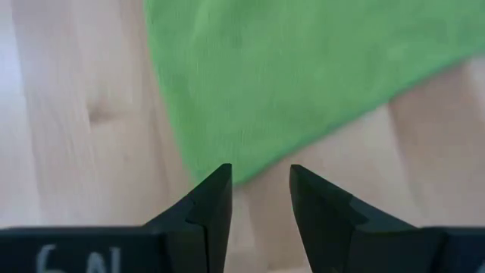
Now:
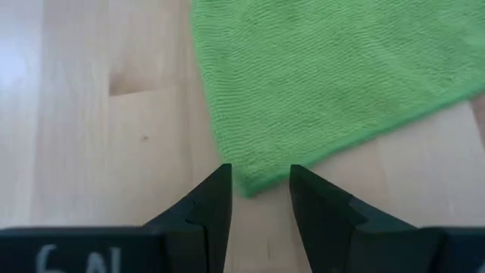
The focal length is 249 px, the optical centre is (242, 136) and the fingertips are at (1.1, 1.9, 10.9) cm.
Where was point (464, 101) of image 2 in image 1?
[386, 105]
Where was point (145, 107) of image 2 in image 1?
[122, 132]
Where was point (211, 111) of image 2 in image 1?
[176, 128]
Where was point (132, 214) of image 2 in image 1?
[123, 217]
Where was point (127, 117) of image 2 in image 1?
[109, 142]
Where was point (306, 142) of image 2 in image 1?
[256, 150]
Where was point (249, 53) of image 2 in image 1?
[205, 77]
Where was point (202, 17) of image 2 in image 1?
[159, 47]
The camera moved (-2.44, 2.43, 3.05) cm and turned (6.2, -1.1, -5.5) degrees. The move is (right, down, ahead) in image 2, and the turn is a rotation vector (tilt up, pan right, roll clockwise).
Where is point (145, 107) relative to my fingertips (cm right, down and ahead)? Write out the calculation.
In image 1: (122, 132)
Lens distortion: small
Without the rotation = (122, 132) rotated by (-6.2, 1.1, 5.5) degrees = (127, 148)
Shift in y = 148 - 107 = 41 px
Pixels from centre = 148 - 136 = 12 px
Depth = (focal length × move down - pixels from centre × move ahead) / shift = (249 × 2.43 - 12 × 3.05) / 41 = (605.07 - 36.6) / 41 = 568.47 / 41 = 13.9 cm
Right of the camera = (x - centre x) × depth / focal length = (145 - 242) × 13.9 / 249 = -5.4 cm
Down from the camera = (y - centre y) × depth / focal length = (107 - 136) × 13.9 / 249 = -1.6 cm
Offset = (right, down, depth) - fingertips = (-5.4, -1.6, 13.9) - (1.1, 1.9, 10.9) = (-6.5, -3.5, 3.0) cm
Between the fingers? no
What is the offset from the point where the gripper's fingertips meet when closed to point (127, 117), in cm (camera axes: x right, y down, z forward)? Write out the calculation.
In image 1: (109, 142)
Lens distortion: small
Without the rotation = (109, 142) rotated by (-6.2, 1.1, 5.5) degrees = (113, 156)
Shift in y = 156 - 117 = 39 px
Pixels from centre = 156 - 136 = 20 px
Depth = (focal length × move down - pixels from centre × move ahead) / shift = (249 × 2.43 - 20 × 3.05) / 39 = (605.07 - 61) / 39 = 544.07 / 39 = 14.0 cm
Right of the camera = (x - centre x) × depth / focal length = (127 - 242) × 14.0 / 249 = -6.5 cm
Down from the camera = (y - centre y) × depth / focal length = (117 - 136) × 14.0 / 249 = -1.1 cm
Offset = (right, down, depth) - fingertips = (-6.5, -1.1, 14.0) - (1.1, 1.9, 10.9) = (-7.6, -3.0, 3.1) cm
Between the fingers? no
